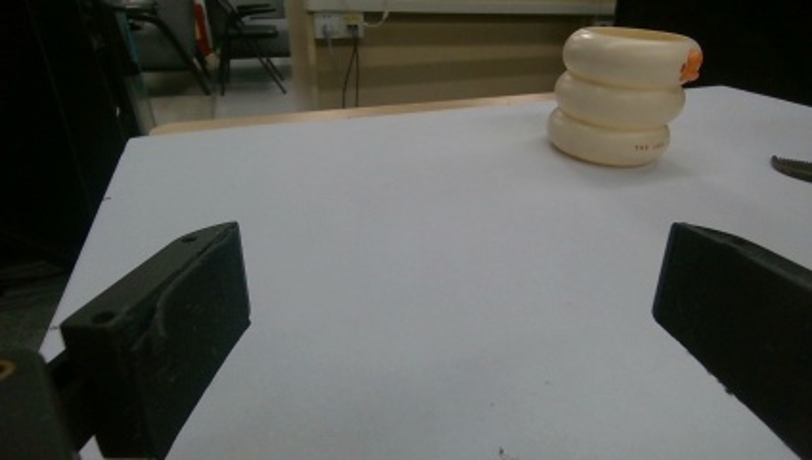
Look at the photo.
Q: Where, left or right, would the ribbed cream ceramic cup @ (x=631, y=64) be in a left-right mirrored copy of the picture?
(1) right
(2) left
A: (2)
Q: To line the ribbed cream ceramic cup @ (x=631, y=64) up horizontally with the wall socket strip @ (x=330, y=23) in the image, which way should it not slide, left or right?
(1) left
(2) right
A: (2)
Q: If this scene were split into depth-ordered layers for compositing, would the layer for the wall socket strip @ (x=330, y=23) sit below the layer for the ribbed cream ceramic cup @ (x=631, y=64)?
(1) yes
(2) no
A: (1)
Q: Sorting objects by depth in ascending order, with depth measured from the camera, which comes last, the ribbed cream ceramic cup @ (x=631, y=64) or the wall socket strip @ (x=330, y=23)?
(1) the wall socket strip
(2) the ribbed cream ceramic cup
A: (1)
